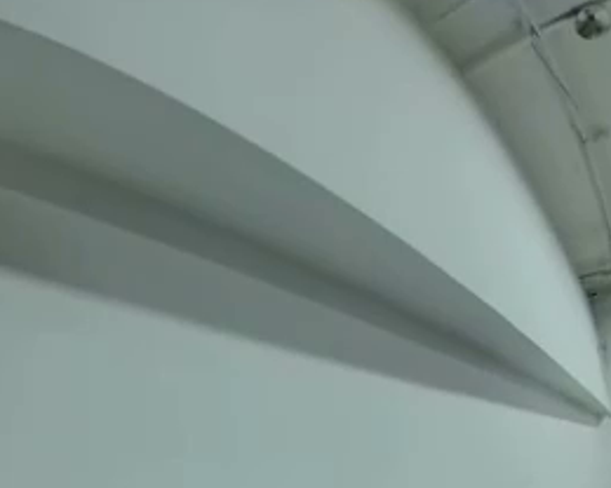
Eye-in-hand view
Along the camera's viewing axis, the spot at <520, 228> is 49.2 inches out.
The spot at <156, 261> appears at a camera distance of 15.3 inches.
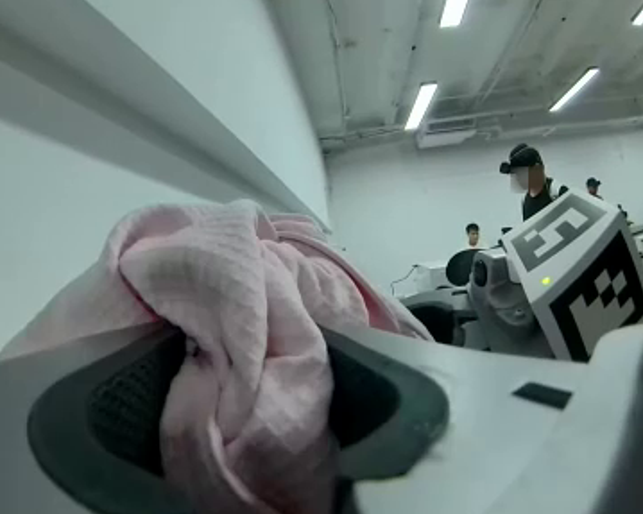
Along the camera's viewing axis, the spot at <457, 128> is 163.6 inches out.
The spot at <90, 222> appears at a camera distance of 14.2 inches.
